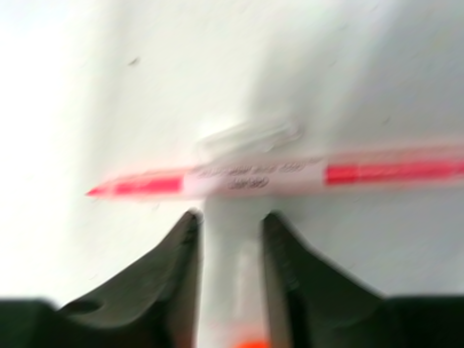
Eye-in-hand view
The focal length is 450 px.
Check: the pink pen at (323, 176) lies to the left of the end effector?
no
